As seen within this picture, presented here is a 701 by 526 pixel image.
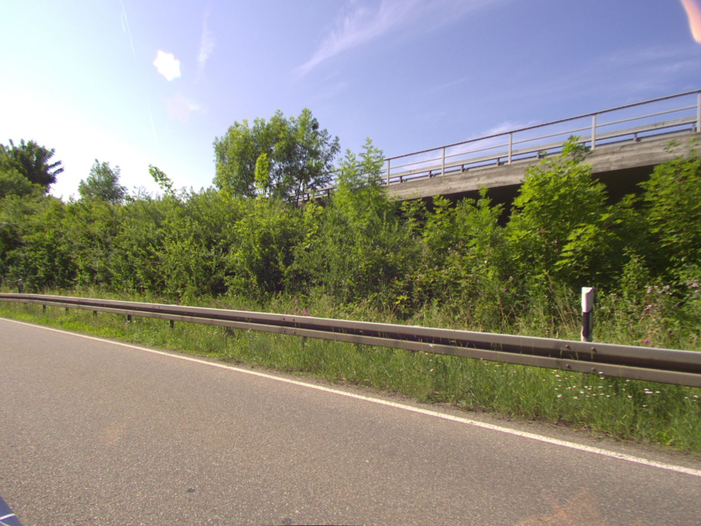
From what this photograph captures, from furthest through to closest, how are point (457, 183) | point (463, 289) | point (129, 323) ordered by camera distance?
point (457, 183) → point (129, 323) → point (463, 289)

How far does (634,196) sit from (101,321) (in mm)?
12637

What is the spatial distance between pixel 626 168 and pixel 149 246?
48.9ft

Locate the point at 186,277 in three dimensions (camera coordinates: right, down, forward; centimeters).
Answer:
(-515, 43, 1337)

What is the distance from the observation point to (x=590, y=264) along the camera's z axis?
29.6 feet

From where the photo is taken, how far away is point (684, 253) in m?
8.40

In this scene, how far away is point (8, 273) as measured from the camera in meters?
21.3

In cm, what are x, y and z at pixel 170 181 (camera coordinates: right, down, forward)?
(-630, -278, 1485)

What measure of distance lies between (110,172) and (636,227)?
2656 cm

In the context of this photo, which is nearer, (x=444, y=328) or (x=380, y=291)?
(x=444, y=328)

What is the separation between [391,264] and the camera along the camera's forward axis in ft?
33.4

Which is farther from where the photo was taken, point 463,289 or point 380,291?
point 380,291

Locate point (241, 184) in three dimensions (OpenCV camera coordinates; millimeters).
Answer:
(-4544, -3190, 17956)

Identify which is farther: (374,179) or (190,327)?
(374,179)

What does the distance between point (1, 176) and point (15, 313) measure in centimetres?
2457

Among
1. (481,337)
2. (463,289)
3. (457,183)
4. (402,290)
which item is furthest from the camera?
(457,183)

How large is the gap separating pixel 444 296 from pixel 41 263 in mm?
18768

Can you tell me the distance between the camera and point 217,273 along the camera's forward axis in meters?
12.8

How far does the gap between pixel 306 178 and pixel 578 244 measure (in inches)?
461

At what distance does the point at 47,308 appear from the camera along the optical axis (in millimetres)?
14116

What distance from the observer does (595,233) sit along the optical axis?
8442 millimetres

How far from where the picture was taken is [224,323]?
7699 millimetres

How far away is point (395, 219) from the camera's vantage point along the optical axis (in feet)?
37.3
